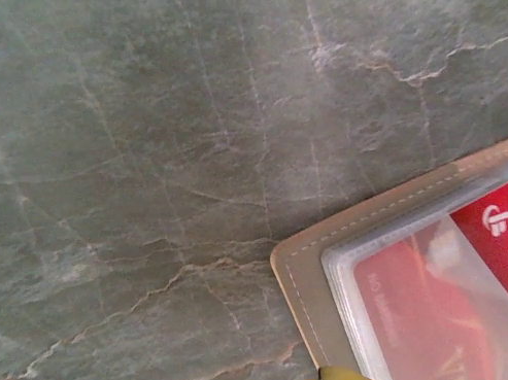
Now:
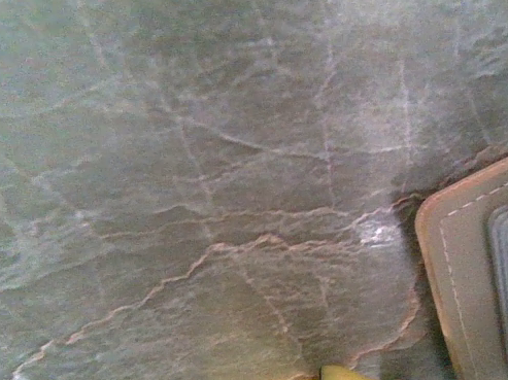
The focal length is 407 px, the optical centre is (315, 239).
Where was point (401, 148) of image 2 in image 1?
[315, 197]
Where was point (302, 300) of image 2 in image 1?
[250, 304]
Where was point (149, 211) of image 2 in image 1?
[140, 243]
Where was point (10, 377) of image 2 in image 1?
[24, 371]
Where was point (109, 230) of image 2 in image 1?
[110, 257]
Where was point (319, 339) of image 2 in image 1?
[263, 333]
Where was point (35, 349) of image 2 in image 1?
[46, 348]
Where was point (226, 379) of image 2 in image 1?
[193, 367]
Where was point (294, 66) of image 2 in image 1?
[241, 147]
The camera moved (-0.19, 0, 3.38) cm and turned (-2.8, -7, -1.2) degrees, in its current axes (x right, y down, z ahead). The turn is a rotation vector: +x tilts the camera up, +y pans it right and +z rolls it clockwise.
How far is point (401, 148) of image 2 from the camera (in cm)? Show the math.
Same point in image 1: (315, 197)
Lens distortion: small
Corrected for the turn = (315, 197) rotated by (2.8, 7, 1.2) degrees = (366, 177)
Shift in x = 366 − 401 = -35 px
Pixels from centre = 366 − 315 = 51 px
Depth = (focal length × move right − pixels from centre × move ahead) ÷ shift = (407 × (-0.19) − 51 × 3.38) ÷ (-35) = (-77.33 − 172.38) ÷ (-35) = -249.71 ÷ (-35) = 7.1 cm
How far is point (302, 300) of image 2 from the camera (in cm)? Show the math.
Same point in image 1: (250, 304)
Lens distortion: small
Corrected for the turn = (250, 304) rotated by (2.8, 7, 1.2) degrees = (299, 282)
Shift in y = 282 − 300 = -18 px
Pixels from centre = 282 − 239 = 43 px
Depth = (focal length × move down − pixels from centre × move ahead) ÷ shift = (407 × 0 − 43 × 3.38) ÷ (-18) = (0 − 145.34) ÷ (-18) = -145.34 ÷ (-18) = 8.1 cm
